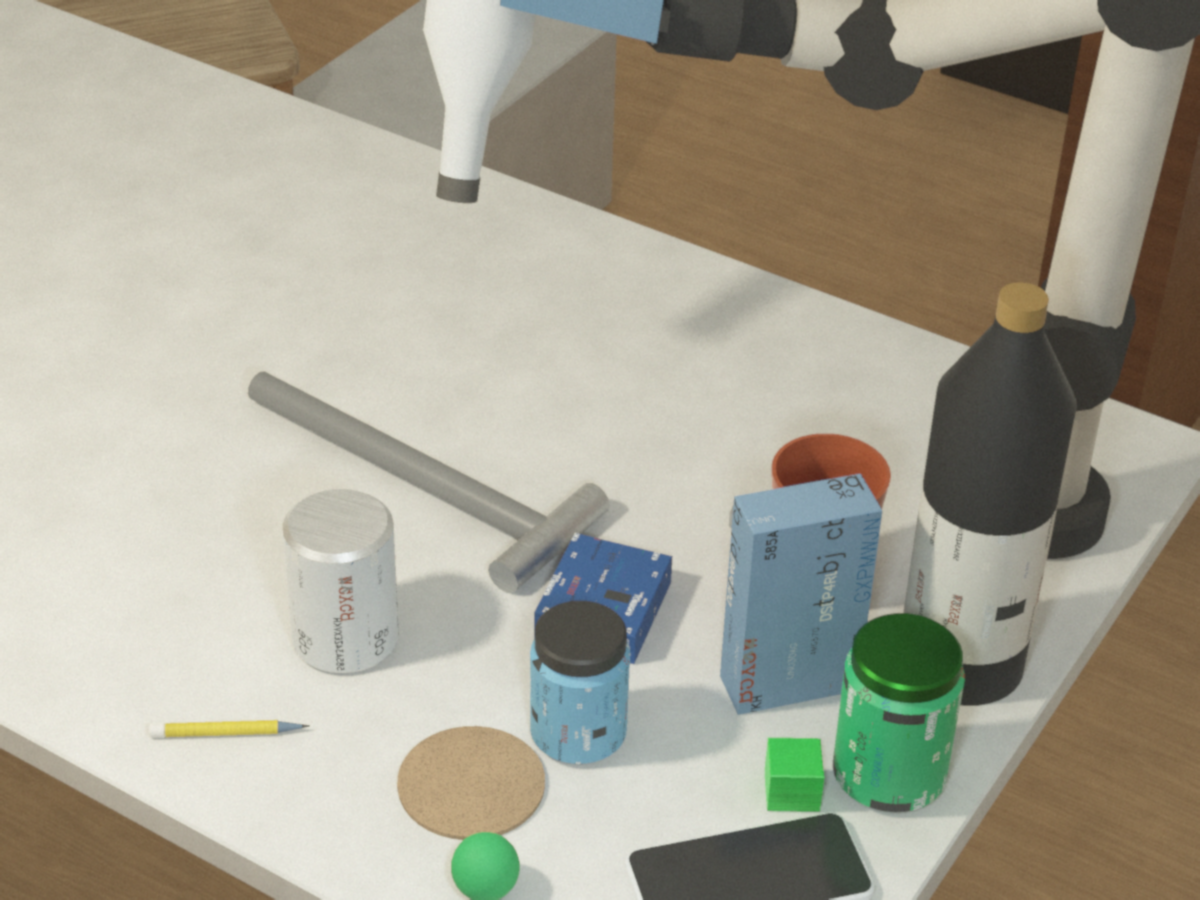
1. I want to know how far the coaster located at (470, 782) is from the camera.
148 centimeters
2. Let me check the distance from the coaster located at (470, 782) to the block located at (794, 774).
21 centimeters
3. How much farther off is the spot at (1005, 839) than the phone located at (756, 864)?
124 centimeters
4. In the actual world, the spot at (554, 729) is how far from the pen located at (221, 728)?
22 centimeters
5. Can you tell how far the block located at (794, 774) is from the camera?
145 centimeters
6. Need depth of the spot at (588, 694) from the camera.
145 centimeters
